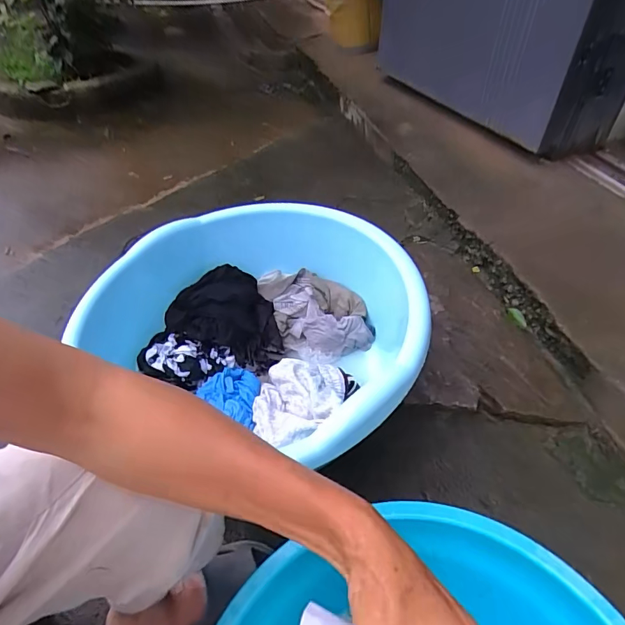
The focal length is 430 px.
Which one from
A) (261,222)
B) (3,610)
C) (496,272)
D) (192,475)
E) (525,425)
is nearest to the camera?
(192,475)

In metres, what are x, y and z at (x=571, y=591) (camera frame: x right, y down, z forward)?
(0.284, 0.306, 0.477)

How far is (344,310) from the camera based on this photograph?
86.4 centimetres

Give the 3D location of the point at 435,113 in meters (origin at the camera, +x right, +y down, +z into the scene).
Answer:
(0.425, -0.687, 1.498)

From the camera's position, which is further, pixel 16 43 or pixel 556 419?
pixel 16 43

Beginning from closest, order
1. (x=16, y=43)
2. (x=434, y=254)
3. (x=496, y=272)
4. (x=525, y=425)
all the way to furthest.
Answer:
(x=525, y=425)
(x=496, y=272)
(x=434, y=254)
(x=16, y=43)

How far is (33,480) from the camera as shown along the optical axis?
33.7 centimetres

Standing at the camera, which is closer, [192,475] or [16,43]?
[192,475]

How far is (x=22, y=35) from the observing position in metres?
1.750

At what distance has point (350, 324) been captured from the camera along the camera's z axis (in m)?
0.837

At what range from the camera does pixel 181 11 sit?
2182 millimetres

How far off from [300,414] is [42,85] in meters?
1.796

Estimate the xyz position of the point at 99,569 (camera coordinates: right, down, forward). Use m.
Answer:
(-0.178, 0.215, 0.364)

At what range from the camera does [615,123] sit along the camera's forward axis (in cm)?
119.6

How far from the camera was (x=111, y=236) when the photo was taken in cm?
125.6

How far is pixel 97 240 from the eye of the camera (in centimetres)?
126.4

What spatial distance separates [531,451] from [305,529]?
61.9cm

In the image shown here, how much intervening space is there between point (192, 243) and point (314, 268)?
25.2 centimetres

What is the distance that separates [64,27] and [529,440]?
2.081 m

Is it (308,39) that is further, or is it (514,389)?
(308,39)

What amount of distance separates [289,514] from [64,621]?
23.96 inches

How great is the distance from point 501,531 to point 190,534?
0.371 metres

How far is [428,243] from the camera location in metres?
1.166
